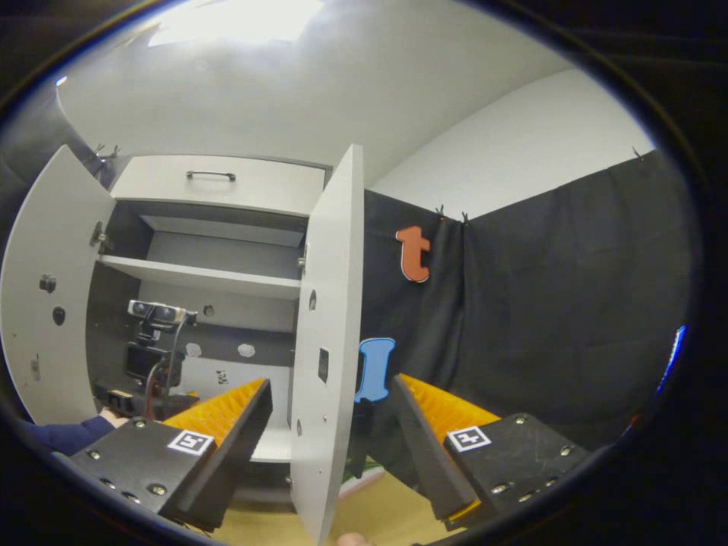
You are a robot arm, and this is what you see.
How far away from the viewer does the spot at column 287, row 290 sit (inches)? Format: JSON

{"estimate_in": 19.6}

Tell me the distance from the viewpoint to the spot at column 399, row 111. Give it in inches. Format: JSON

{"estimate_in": 57.6}

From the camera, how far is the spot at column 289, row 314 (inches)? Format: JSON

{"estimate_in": 28.2}

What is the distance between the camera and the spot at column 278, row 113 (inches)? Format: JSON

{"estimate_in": 54.8}

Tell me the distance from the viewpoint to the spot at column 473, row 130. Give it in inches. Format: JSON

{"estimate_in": 53.3}

